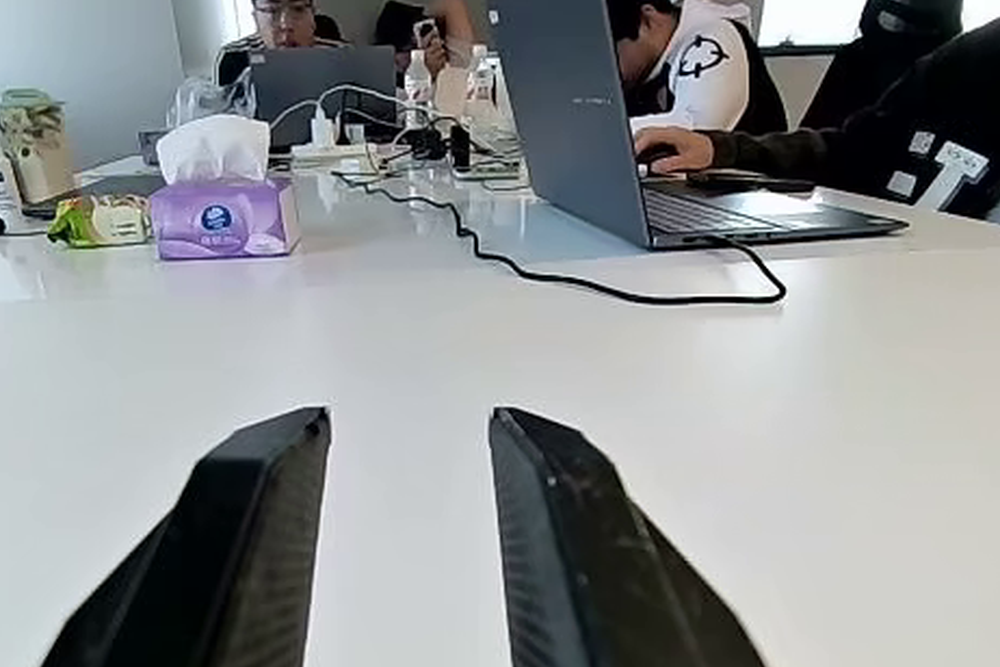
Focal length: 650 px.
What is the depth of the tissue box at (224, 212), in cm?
56.4
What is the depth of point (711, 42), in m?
1.29
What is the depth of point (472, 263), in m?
0.57
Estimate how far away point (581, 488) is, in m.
0.07
